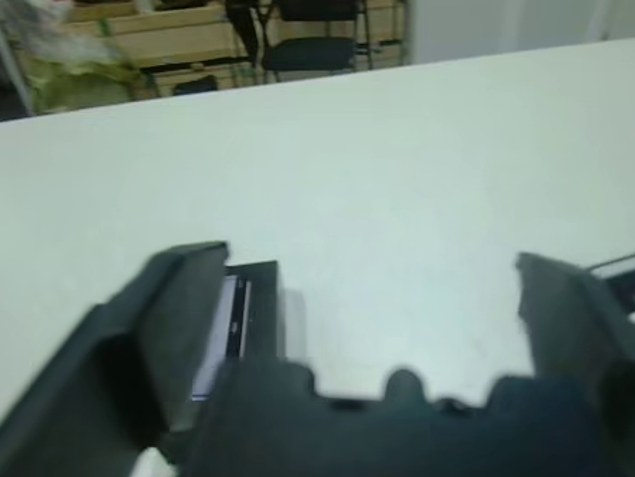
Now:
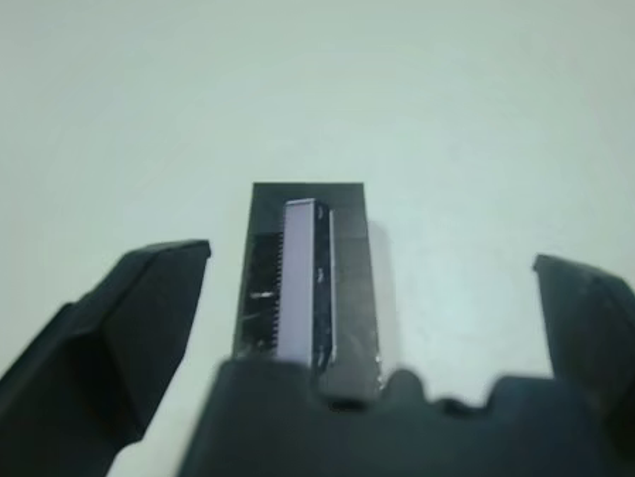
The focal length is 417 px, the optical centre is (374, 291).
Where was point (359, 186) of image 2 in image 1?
[274, 263]
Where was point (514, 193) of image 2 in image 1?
[410, 255]
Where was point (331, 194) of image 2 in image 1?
[249, 271]
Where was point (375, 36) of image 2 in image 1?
[306, 160]
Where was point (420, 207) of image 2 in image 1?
[333, 275]
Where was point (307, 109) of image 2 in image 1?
[248, 218]
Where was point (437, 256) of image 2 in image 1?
[344, 309]
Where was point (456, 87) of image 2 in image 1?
[367, 187]
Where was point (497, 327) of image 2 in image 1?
[390, 355]
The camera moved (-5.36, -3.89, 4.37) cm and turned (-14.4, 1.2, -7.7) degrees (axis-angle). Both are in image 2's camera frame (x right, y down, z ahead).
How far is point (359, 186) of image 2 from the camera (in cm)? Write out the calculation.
In image 1: (274, 263)
Lens distortion: small
Without the rotation = (274, 263) rotated by (14.4, -1.2, 7.7) degrees = (271, 138)
Parallax in x = 271 − 359 = -88 px
Pixels from centre = 271 − 374 = -103 px
Depth = (focal length × move right − pixels from centre × move ahead) ÷ parallax = (417 × (-5.36) − (-103) × 4.37) ÷ (-88) = (-2235.12 − (-450.11)) ÷ (-88) = -1785.01 ÷ (-88) = 20.3 cm
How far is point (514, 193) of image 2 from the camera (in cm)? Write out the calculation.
In image 1: (410, 255)
Lens distortion: small
Without the rotation = (410, 255) rotated by (14.4, -1.2, 7.7) degrees = (415, 150)
Parallax in x = 415 − 514 = -99 px
Pixels from centre = 415 − 374 = 41 px
Depth = (focal length × move right − pixels from centre × move ahead) ÷ parallax = (417 × (-5.36) − 41 × 4.37) ÷ (-99) = (-2235.12 − 179.17) ÷ (-99) = -2414.29 ÷ (-99) = 24.4 cm
